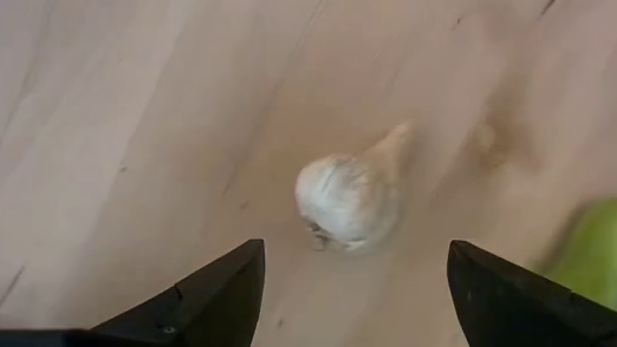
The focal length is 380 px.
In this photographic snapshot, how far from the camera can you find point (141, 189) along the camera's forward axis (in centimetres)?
18.1

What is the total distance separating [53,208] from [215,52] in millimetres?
106

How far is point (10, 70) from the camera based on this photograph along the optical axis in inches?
6.40

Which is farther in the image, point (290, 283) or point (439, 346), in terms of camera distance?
point (439, 346)

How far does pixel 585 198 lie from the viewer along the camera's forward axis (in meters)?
0.211

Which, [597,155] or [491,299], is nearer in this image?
[491,299]

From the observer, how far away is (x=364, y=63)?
18.1 centimetres

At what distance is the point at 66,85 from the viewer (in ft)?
0.553

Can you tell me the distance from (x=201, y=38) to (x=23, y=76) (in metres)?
0.077

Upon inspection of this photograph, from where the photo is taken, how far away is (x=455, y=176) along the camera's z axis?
19.8cm

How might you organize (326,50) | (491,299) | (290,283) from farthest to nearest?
(290,283) → (326,50) → (491,299)

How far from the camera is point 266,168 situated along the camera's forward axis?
0.609 feet

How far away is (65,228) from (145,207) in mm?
40

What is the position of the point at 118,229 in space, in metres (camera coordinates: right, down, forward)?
(-0.092, 0.027, 0.184)

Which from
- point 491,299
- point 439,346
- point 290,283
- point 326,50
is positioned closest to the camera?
point 491,299

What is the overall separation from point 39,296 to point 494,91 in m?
0.248

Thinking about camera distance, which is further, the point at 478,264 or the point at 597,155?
the point at 597,155

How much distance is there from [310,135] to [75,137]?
10.8 cm

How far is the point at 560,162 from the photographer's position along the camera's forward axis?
8.04 inches

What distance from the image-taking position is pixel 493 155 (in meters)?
0.199

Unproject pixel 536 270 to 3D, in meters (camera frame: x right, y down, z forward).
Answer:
(0.128, 0.055, 0.210)

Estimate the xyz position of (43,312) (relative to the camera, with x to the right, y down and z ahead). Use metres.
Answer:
(-0.132, 0.069, 0.187)

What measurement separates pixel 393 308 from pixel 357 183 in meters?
0.089
